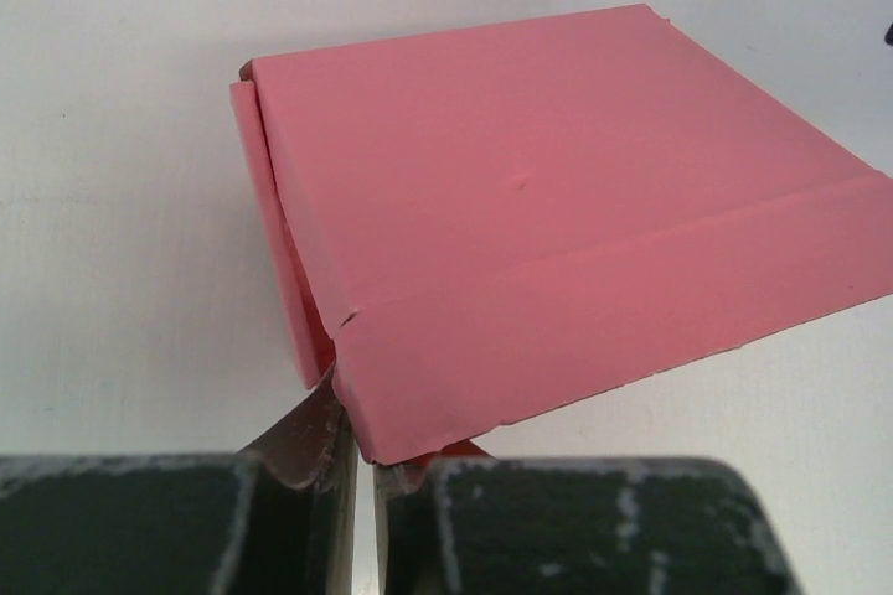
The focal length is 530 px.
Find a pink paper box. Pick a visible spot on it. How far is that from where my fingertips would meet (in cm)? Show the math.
Where the fingertips would meet: pixel (364, 363), depth ≈ 14.9 cm
Pink paper box: pixel (558, 213), depth ≈ 10.1 cm
Ahead = object depth - fingertip depth = 10.1 - 14.9 = -4.8 cm
Right of the fingertips ≈ 3.7 cm
Down from the fingertips ≈ -3.4 cm
Straight-line distance = √(ahead² + right² + down²) = √((-4.8)² + 3.7² + (-3.4)²) = 6.9 cm
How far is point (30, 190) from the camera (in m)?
0.159
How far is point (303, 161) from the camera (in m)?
0.109
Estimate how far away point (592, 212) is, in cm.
10.1
